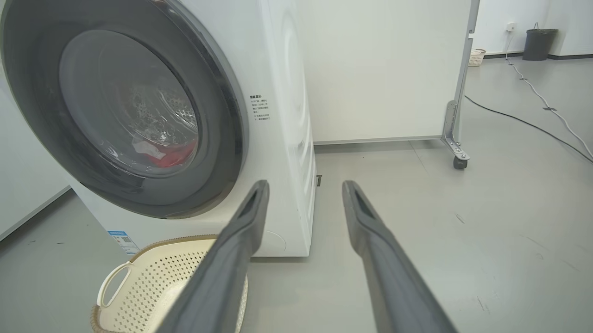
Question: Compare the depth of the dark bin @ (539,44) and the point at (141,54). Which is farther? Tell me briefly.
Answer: The dark bin @ (539,44), by depth.

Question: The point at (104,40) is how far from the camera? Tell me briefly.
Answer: Depth: 39.5 centimeters.

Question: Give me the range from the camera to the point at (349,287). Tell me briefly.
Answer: 57.9 centimeters from the camera.

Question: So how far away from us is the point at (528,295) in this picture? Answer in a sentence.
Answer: It's about 49.5 centimeters away.

